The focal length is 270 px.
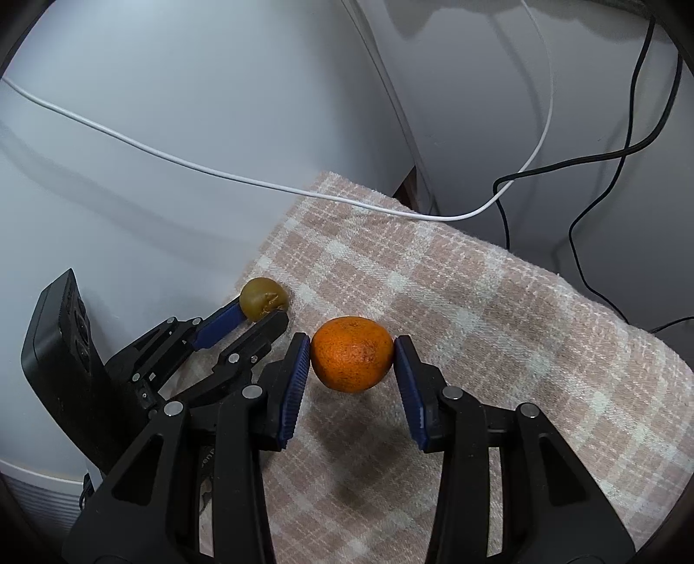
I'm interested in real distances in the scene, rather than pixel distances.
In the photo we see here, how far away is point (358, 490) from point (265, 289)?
0.471 feet

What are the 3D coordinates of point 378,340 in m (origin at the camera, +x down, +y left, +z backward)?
(0.028, -0.013, -0.113)

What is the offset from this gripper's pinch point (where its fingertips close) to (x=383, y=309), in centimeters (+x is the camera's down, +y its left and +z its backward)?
(-1.5, -1.9, -2.7)

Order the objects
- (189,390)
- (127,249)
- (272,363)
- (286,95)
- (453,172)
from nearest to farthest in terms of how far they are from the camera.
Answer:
(272,363) < (189,390) < (127,249) < (286,95) < (453,172)

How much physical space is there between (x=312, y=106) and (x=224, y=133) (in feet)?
0.275

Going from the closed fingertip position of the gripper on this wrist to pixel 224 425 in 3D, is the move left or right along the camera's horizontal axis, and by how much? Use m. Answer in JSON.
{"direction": "left", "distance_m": 0.035}

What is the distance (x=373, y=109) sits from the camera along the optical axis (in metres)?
0.248

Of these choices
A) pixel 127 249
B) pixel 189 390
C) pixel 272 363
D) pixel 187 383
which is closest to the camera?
pixel 272 363

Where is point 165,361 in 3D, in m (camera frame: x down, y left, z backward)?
(0.059, 0.123, -0.141)

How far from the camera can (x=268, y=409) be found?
71 millimetres

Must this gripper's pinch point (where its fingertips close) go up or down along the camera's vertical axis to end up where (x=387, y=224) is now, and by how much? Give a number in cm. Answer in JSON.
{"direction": "up", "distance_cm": 7.0}

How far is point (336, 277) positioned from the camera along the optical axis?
0.179 m

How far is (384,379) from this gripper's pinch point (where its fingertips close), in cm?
3.1

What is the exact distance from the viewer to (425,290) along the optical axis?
0.150 m

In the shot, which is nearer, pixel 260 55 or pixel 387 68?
pixel 260 55

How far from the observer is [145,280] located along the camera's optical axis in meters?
0.157

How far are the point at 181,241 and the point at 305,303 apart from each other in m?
0.105

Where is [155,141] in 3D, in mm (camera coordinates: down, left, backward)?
(-85, 125, -122)

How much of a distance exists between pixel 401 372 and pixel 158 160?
0.188 m

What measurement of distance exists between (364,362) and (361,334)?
0.49 inches

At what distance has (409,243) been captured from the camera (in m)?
0.165

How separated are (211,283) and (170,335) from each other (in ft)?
0.201

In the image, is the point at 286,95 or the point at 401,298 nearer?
the point at 401,298

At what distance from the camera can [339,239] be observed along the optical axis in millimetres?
189

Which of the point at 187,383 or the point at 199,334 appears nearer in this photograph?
the point at 199,334

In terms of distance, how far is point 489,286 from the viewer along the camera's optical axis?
133 mm

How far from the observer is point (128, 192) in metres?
0.123
